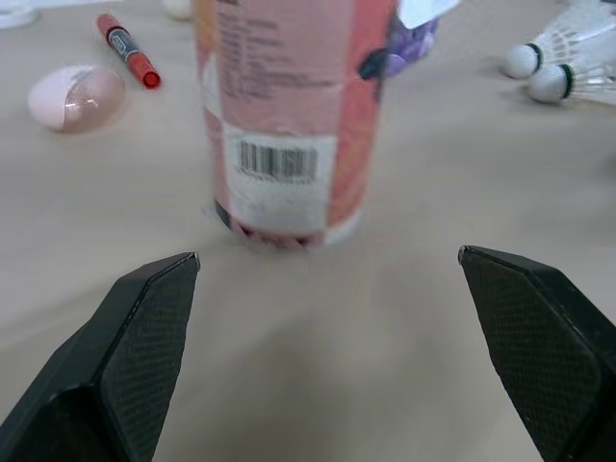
Is the gap between the camera and pixel (517,96) smaller than 16 centimeters?
[A] Yes
[B] No
Answer:
B
Pixel (502,265) is how far from the camera?
[A] 8 centimeters
[B] 6 centimeters
[C] 12 centimeters
[D] 17 centimeters
Answer:
A
How far is pixel (489,297) from me, looking through this camera?
[A] 4 centimeters
[B] 19 centimeters
[C] 2 centimeters
[D] 9 centimeters
Answer:
D
In this picture, how far from the camera is pixel (529,423)?
[A] 5 centimeters
[B] 7 centimeters
Answer:
B
Say how far pixel (517,96) is from pixel (502,265).
[A] 15 centimeters
[B] 30 centimeters
Answer:
B
what's the real distance pixel (509,388) to pixel (478,295)
[A] 21 centimeters
[B] 5 centimeters
[C] 10 centimeters
[D] 2 centimeters
Answer:
D
Tell me whether pixel (478,295) is closer to the camera than pixel (597,107).
[A] No
[B] Yes
Answer:
B
